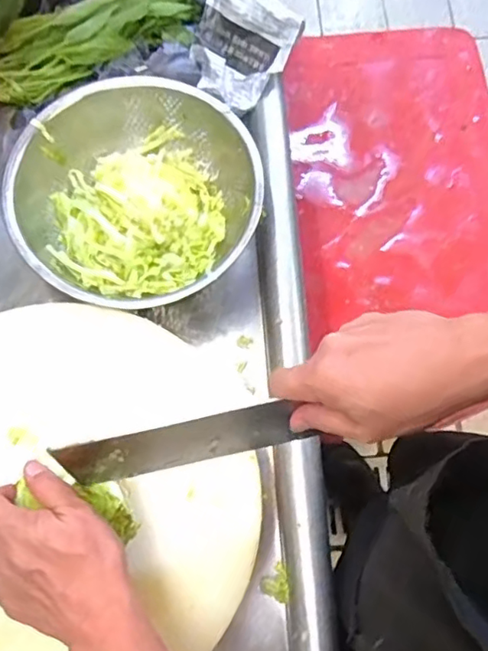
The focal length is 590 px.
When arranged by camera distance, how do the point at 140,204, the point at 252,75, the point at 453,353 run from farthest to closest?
the point at 252,75
the point at 140,204
the point at 453,353

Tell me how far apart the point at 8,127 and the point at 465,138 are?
0.73m

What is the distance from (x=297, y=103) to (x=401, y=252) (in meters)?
0.32

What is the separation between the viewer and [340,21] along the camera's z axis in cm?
182.4

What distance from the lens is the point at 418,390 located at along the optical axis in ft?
1.14

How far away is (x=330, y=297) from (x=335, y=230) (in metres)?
0.13

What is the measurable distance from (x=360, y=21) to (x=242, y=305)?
153.1 centimetres

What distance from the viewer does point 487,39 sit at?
1.76 m

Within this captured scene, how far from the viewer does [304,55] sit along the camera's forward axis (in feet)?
3.42

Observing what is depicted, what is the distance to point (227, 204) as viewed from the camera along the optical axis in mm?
651

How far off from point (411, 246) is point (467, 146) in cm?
22.5

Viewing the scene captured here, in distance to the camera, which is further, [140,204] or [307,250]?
[307,250]

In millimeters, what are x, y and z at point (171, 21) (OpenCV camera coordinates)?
(-87, -368, 737)

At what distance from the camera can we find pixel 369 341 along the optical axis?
1.192ft

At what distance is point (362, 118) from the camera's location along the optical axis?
102.2 cm

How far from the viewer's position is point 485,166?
99.9 centimetres

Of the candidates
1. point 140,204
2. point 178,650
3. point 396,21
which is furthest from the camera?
point 396,21

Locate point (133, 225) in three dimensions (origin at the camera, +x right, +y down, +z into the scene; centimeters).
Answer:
(-11.4, -10.3, 61.9)

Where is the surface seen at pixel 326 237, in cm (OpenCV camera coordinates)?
(13.5, -14.4, 96.2)

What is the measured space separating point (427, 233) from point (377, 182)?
127 mm

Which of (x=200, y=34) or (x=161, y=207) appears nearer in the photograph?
(x=161, y=207)

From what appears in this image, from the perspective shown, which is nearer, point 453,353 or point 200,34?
point 453,353

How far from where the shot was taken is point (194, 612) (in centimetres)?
47.4
